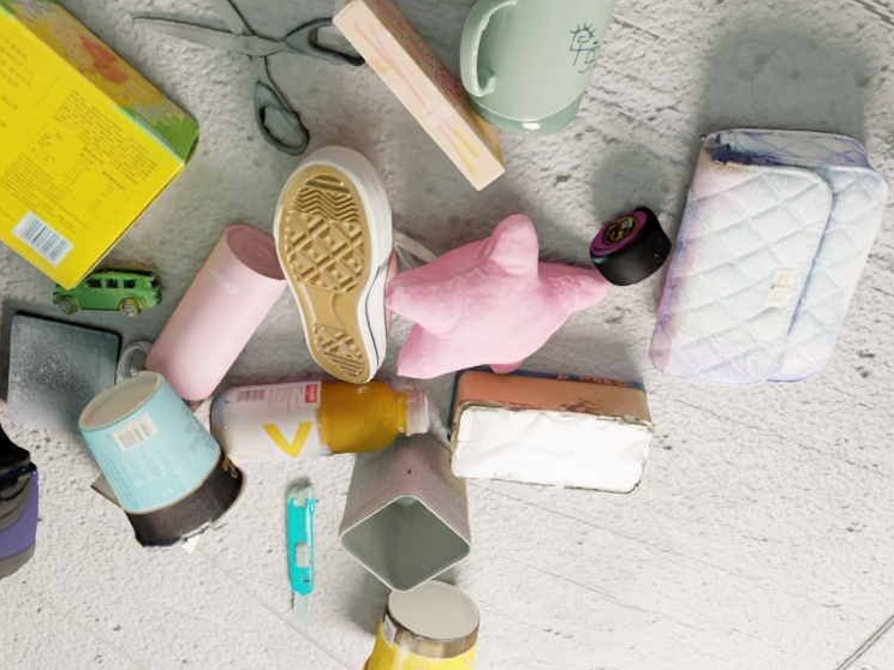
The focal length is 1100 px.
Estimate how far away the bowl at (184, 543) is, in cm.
103.3
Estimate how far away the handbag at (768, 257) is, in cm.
83.2
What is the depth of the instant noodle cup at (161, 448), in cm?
91.1
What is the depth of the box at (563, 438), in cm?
95.7
